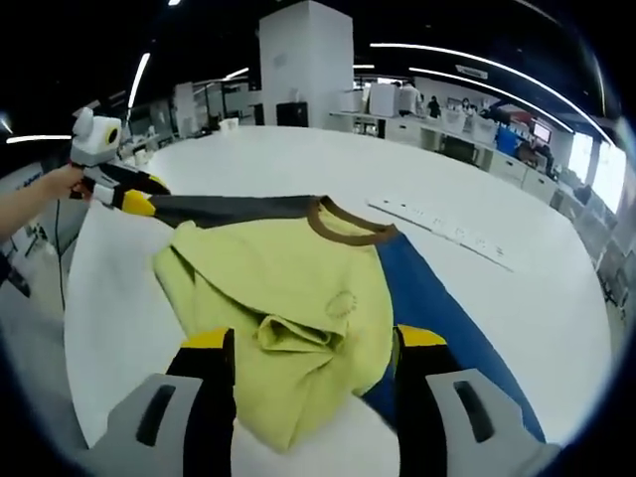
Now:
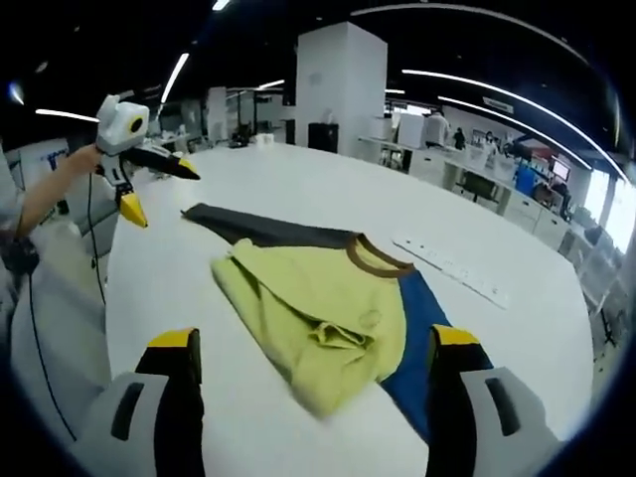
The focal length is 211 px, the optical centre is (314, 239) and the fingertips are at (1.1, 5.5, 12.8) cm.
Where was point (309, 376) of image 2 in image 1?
[250, 396]
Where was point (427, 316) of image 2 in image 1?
[420, 290]
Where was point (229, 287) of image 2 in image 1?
[167, 283]
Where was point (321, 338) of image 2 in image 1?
[264, 339]
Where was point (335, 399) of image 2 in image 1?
[293, 427]
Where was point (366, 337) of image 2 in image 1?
[330, 333]
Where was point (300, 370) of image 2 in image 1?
[239, 387]
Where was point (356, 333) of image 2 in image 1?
[316, 329]
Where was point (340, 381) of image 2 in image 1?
[297, 400]
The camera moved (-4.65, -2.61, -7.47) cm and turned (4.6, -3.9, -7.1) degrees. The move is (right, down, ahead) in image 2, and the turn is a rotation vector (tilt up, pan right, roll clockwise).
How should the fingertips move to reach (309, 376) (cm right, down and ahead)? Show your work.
Match in image 1: (250, 396)
Lens distortion: too large to triangulate
Depth ≈ 18.4 cm
Right of the camera ≈ -0.5 cm
Down from the camera ≈ 14.1 cm
Offset = (right, down, depth) − fingertips = (-0.5, 14.1, 18.4) − (1.1, 5.5, 12.8) = (-1.6, 8.6, 5.6) cm
Is that point where the fingertips would close? no
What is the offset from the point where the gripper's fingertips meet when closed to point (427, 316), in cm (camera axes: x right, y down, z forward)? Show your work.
Match in image 1: (420, 290)
Lens distortion: too large to triangulate
Depth ≈ 26.6 cm
Right of the camera ≈ 16.9 cm
Down from the camera ≈ 11.5 cm
Offset = (right, down, depth) − fingertips = (16.9, 11.5, 26.6) − (1.1, 5.5, 12.8) = (15.8, 6.0, 13.8) cm
Is that point where the fingertips would close? no
